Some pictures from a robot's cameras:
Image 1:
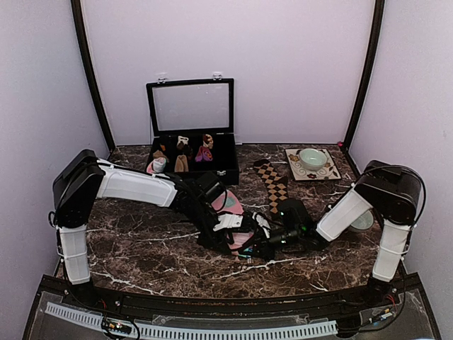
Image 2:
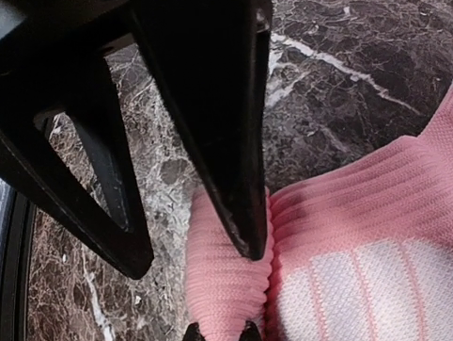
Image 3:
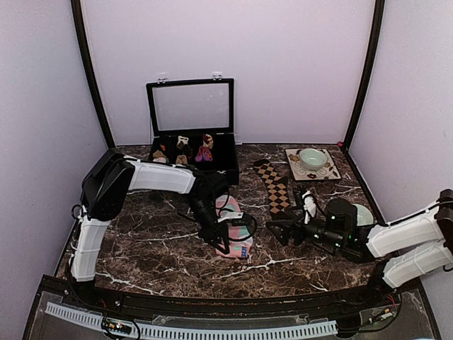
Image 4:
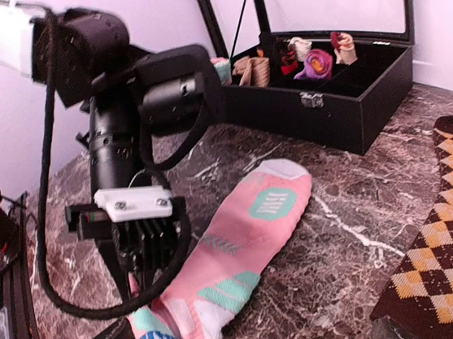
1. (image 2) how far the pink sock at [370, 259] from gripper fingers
5.2 centimetres
